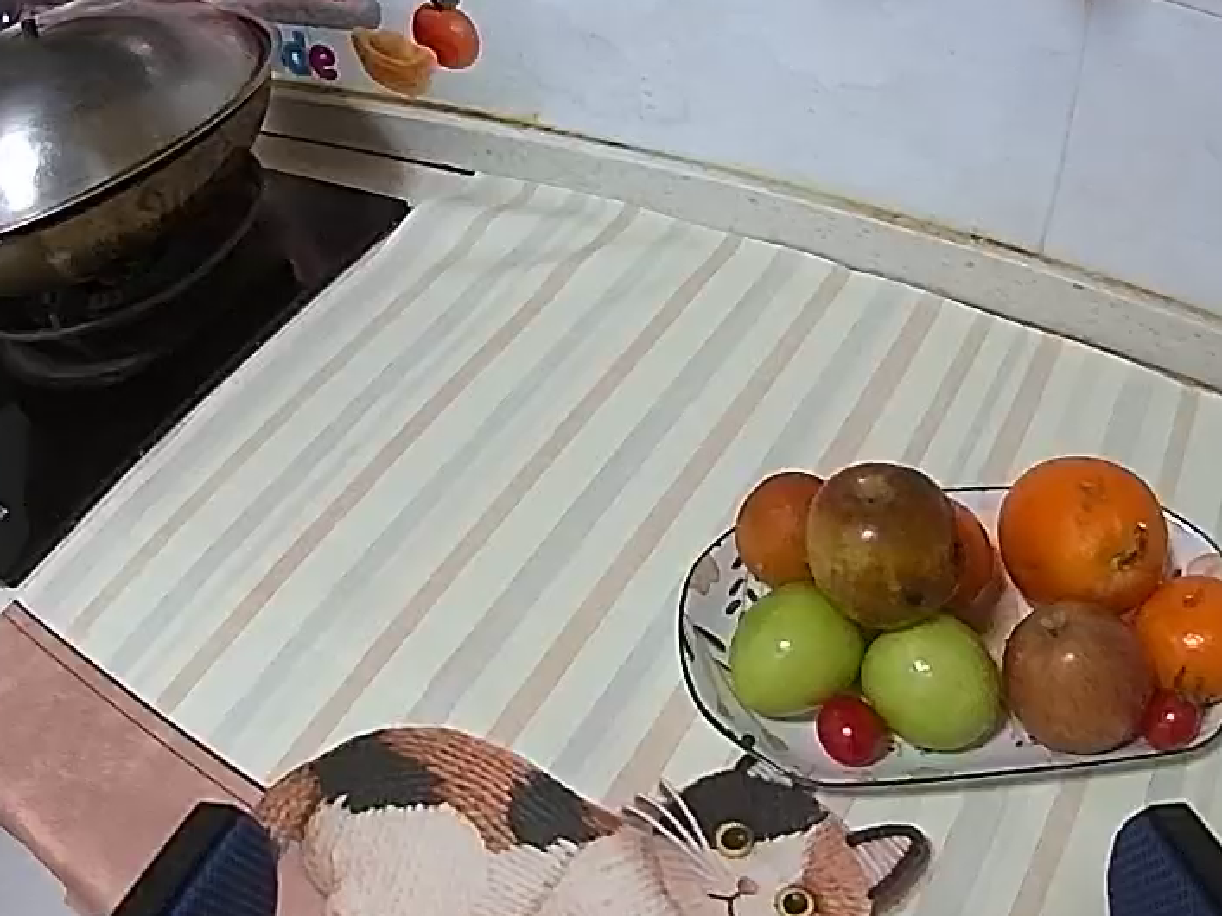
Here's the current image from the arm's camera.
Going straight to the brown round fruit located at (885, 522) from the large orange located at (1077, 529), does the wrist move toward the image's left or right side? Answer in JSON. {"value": "left"}
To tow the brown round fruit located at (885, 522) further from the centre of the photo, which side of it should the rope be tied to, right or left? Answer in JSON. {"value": "right"}
